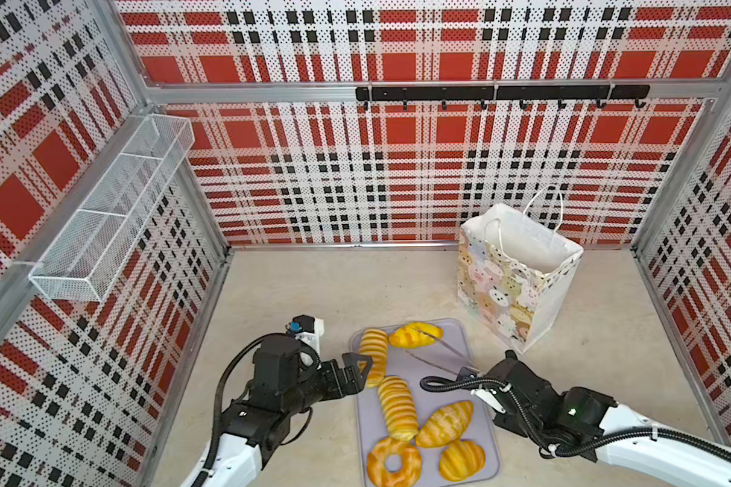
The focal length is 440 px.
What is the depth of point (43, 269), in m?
0.631
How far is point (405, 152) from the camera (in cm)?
105.8
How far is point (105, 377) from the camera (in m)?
0.812
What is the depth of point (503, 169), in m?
1.106
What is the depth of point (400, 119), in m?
0.985
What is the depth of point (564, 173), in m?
1.111
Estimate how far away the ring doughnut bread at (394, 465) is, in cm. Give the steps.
Physical size ≈ 10.8 cm
Endpoints: (366, 465), (423, 465)
Size in the image = 423 − 366 = 57 px
Depth = focal length × physical size ÷ size in the image = 440 × 10.8 ÷ 57 = 83.4 cm
